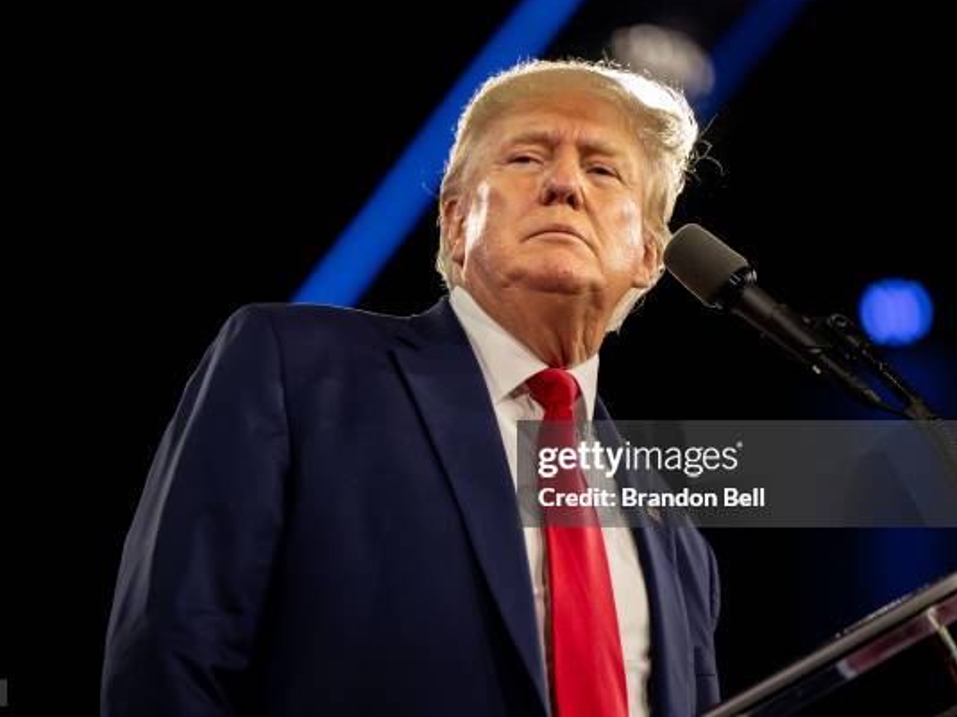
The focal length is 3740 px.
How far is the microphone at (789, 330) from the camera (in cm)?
239.4
